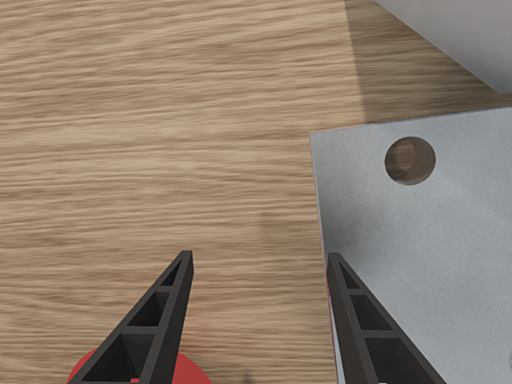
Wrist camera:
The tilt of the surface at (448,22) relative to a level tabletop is 90°.
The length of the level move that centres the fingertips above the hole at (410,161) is 2.1 inches.
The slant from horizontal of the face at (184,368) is 90°.
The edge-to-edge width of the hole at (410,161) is 0.6 inches.
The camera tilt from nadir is 12°.
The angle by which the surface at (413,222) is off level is 0°.
